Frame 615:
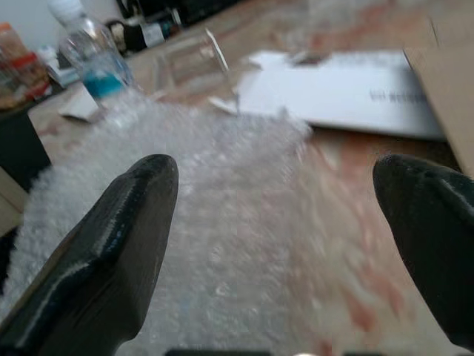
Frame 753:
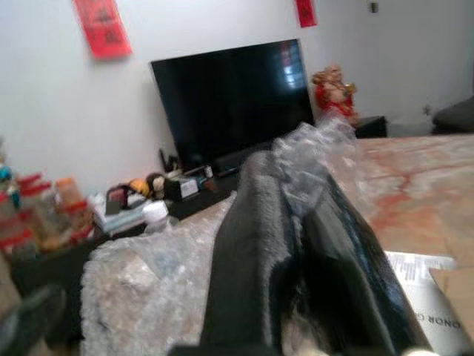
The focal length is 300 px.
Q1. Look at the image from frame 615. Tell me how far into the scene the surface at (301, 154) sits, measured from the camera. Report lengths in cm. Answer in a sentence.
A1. The surface at (301, 154) sits about 20.0 cm away.

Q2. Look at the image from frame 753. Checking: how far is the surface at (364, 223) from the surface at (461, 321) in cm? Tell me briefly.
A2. Straight line: 22.4 cm.

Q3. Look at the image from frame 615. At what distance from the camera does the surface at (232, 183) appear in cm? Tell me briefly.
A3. 18.9 cm.

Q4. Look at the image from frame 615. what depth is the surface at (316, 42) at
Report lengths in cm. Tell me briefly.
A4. 36.6 cm.

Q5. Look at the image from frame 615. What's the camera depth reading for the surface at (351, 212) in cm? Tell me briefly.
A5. About 16.1 cm from the camera.

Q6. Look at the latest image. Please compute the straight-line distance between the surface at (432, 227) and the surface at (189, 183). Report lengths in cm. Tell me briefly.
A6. About 106.3 cm.

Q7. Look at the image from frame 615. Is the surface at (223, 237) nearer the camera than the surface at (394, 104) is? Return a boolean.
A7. True

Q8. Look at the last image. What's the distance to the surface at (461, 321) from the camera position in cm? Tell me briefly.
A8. About 21.7 cm from the camera.

